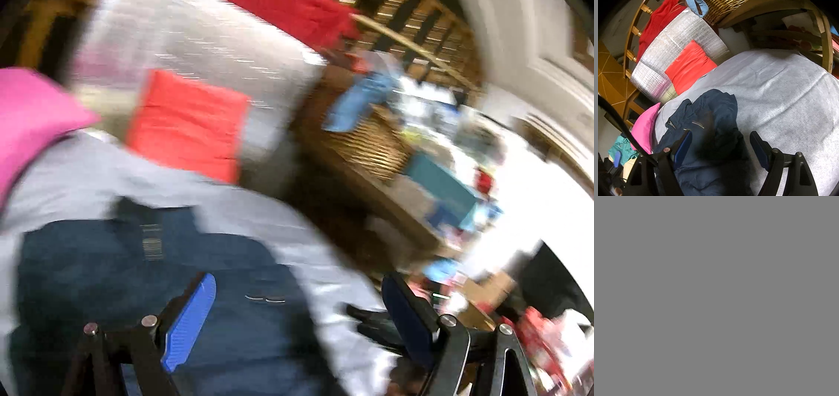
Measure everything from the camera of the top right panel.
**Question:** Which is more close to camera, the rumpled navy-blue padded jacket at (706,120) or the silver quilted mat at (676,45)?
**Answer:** rumpled navy-blue padded jacket

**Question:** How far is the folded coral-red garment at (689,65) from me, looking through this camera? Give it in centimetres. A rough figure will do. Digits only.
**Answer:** 64

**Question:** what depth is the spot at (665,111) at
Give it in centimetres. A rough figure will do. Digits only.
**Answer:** 56

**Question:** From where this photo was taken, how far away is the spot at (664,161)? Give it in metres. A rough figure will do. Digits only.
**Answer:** 0.05

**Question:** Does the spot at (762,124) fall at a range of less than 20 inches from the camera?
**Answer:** yes

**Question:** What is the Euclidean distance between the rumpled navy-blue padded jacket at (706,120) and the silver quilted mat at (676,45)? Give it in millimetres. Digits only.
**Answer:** 776

